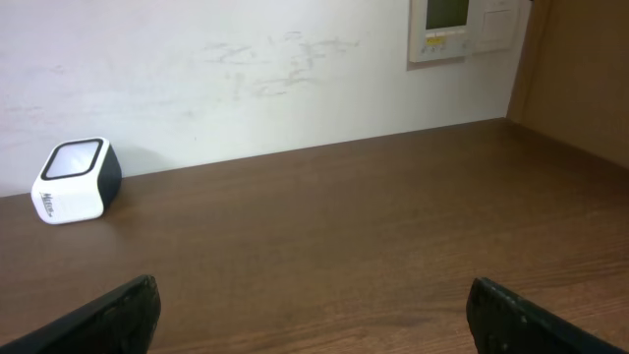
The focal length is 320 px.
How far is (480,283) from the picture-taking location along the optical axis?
0.294ft

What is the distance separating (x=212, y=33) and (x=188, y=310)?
16.72 inches

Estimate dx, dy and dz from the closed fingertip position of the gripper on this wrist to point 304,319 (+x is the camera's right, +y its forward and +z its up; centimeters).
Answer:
(-0.7, 19.6, -9.6)

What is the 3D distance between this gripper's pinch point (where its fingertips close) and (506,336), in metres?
0.051

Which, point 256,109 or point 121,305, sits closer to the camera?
point 121,305

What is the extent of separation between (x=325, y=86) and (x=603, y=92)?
459 millimetres

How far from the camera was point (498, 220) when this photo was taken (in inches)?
15.36

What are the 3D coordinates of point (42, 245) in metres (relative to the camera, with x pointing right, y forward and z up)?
(-0.366, 0.430, -0.095)

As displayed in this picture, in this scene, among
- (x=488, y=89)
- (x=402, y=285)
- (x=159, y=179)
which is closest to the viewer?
(x=402, y=285)

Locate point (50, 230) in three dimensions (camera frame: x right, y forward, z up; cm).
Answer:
(-38.1, 46.0, -8.0)

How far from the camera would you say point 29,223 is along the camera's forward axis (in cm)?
48.2

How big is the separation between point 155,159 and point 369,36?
0.457 metres

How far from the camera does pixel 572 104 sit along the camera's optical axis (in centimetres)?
56.5

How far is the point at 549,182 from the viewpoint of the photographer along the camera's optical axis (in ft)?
1.502

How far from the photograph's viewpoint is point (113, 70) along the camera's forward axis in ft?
1.703

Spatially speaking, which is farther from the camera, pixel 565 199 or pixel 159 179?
pixel 159 179

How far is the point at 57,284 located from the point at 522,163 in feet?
2.180

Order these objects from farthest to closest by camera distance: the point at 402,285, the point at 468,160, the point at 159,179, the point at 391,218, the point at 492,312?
the point at 159,179 > the point at 468,160 > the point at 391,218 > the point at 402,285 > the point at 492,312

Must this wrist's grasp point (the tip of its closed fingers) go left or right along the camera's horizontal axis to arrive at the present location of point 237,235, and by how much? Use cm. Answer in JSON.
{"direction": "left", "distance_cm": 9.5}

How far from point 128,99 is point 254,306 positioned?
0.435 meters

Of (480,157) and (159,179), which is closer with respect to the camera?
(480,157)

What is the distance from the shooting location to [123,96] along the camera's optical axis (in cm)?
54.1

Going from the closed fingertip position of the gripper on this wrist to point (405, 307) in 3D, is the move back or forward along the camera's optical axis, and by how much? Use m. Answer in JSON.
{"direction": "forward", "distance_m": 0.197}

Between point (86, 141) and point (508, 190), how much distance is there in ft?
2.155

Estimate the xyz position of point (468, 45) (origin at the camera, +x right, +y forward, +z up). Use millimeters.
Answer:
(304, 615, 252)

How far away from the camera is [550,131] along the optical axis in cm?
61.4

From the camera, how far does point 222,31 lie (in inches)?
20.65
